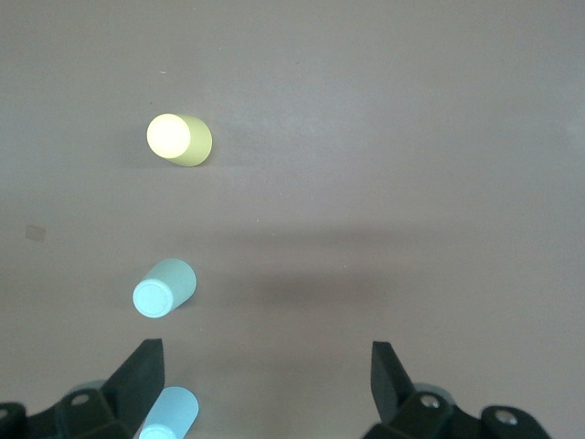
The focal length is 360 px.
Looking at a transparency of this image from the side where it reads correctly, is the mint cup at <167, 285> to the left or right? left
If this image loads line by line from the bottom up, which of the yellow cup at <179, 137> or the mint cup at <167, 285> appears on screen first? the mint cup
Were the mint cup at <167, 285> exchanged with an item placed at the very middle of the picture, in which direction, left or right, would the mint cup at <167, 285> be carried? right
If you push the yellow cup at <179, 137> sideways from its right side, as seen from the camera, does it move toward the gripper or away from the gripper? away from the gripper
